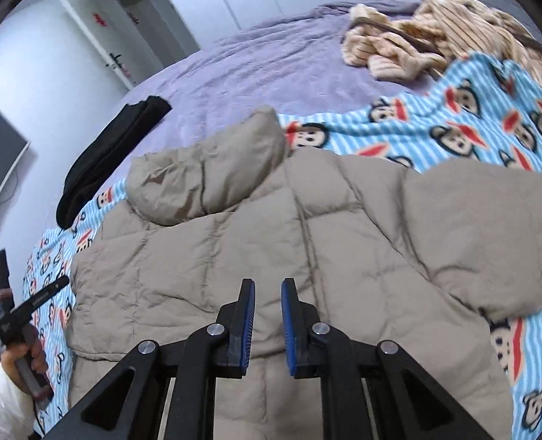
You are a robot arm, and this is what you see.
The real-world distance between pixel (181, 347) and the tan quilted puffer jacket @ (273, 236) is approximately 14.4 cm.
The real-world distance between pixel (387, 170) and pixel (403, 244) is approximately 8.7 cm.
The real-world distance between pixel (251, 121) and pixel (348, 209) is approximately 15.0 cm.
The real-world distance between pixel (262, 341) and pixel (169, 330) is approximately 10.1 cm.
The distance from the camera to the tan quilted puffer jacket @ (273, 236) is 20.5 cm.
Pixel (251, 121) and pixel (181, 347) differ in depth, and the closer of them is pixel (181, 347).
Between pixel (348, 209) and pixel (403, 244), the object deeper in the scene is pixel (348, 209).
